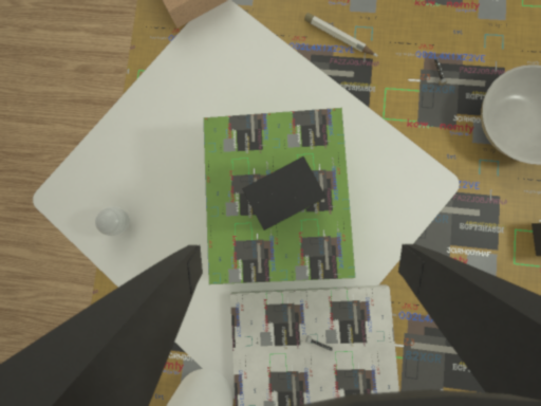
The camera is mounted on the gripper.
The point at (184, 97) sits 15 inches from the camera.
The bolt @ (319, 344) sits 13 inches from the camera.
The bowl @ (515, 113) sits 14 inches from the camera.
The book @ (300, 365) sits 13 inches from the camera.
